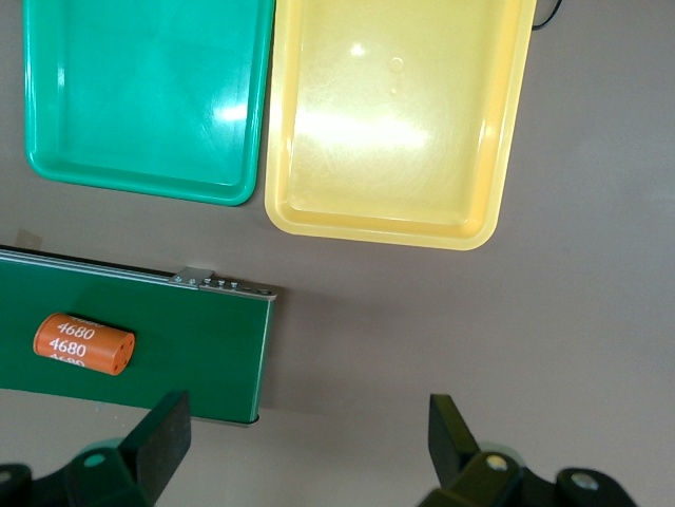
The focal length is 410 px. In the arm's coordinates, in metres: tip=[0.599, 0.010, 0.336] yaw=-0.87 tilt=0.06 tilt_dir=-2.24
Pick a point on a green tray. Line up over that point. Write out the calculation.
Green tray: pixel (146, 89)
Where the gripper would land: (324, 255)
Offset right in the picture ~ -0.197 m
Offset up in the picture ~ 0.193 m
Picture right, in the arm's axes = (cos(yaw), sin(yaw)) = (cos(-0.87), sin(-0.87)) = (0.645, -0.764)
Picture up, in the arm's axes = (-sin(yaw), cos(yaw)) = (0.764, 0.645)
Move = offset right * picture right + offset up * picture up = -0.197 * (0.645, -0.764) + 0.193 * (0.764, 0.645) = (0.020, 0.275) m
Goal = tip + move = (0.599, 0.010) + (0.020, 0.275) = (0.619, 0.285) m
Length of the move = sqrt(0.020**2 + 0.275**2) = 0.276 m
Lined up before the move (within 0.02 m)? 0.276 >= 0.02, so no
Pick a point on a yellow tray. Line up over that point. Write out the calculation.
Yellow tray: pixel (394, 99)
Where the gripper would land: (324, 255)
Offset right in the picture ~ 0.082 m
Offset up in the picture ~ 0.179 m
Picture right, in the arm's axes = (cos(yaw), sin(yaw)) = (cos(-0.87), sin(-0.87)) = (0.645, -0.764)
Picture up, in the arm's axes = (-sin(yaw), cos(yaw)) = (0.764, 0.645)
Move = offset right * picture right + offset up * picture up = 0.082 * (0.645, -0.764) + 0.179 * (0.764, 0.645) = (0.190, 0.053) m
Goal = tip + move = (0.599, 0.010) + (0.190, 0.053) = (0.789, 0.063) m
Length of the move = sqrt(0.190**2 + 0.053**2) = 0.197 m
Lined up before the move (within 0.02 m)? 0.197 >= 0.02, so no
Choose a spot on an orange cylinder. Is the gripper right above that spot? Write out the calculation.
Orange cylinder: pixel (66, 338)
Where the gripper would land: (324, 255)
Offset right in the picture ~ -0.263 m
Offset up in the picture ~ -0.067 m
Picture right, in the arm's axes = (cos(yaw), sin(yaw)) = (cos(-0.87), sin(-0.87)) = (0.645, -0.764)
Picture up, in the arm's axes = (-sin(yaw), cos(yaw)) = (0.764, 0.645)
Move = offset right * picture right + offset up * picture up = -0.263 * (0.645, -0.764) + (-0.067) * (0.764, 0.645) = (-0.221, 0.158) m
Goal = tip + move = (0.599, 0.010) + (-0.221, 0.158) = (0.378, 0.168) m
Length of the move = sqrt((-0.221)**2 + 0.158**2) = 0.272 m
Lined up (within 0.02 m)? 0.272 >= 0.02, so no
